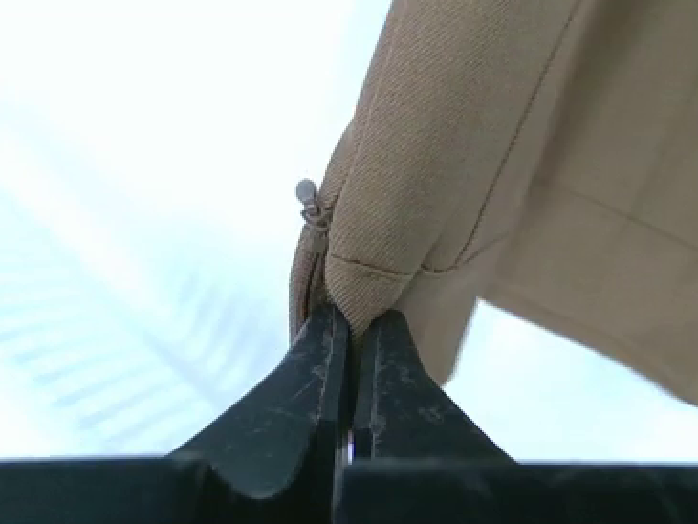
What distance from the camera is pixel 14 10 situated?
1.078 ft

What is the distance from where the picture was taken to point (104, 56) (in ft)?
1.035

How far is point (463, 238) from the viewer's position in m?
0.135

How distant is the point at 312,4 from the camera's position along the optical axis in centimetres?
27.3

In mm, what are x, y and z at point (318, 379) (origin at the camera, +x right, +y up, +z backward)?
(-4, -16, -103)

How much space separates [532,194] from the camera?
0.249 metres

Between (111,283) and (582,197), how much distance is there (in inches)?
8.26

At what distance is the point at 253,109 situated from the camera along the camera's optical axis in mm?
294

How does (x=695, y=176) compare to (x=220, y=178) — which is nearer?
(x=695, y=176)

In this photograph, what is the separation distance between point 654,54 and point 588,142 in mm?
34

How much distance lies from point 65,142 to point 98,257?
2.07 inches

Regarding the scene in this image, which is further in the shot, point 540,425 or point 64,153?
point 64,153

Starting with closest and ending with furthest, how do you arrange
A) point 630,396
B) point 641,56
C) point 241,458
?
point 241,458 < point 641,56 < point 630,396

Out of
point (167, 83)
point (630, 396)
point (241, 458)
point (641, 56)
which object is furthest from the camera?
point (167, 83)

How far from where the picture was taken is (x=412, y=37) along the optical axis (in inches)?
4.73

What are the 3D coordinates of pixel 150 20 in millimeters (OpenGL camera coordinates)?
(-80, 98, -302)

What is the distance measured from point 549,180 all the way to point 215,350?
0.537ft

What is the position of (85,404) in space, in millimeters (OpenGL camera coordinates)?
(-83, -45, -241)

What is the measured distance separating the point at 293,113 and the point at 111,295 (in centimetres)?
12.2

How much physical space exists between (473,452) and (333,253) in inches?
2.26

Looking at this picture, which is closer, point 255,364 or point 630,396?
point 630,396

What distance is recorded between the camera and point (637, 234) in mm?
242

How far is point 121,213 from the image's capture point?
1.089 ft
